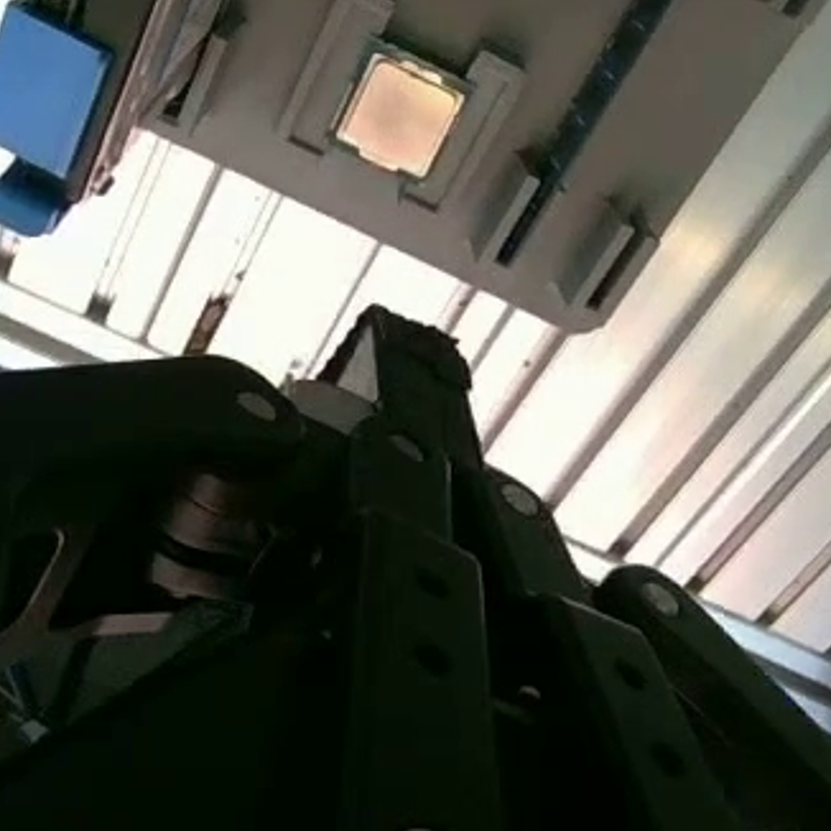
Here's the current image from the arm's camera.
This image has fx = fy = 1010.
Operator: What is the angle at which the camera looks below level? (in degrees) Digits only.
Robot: 60
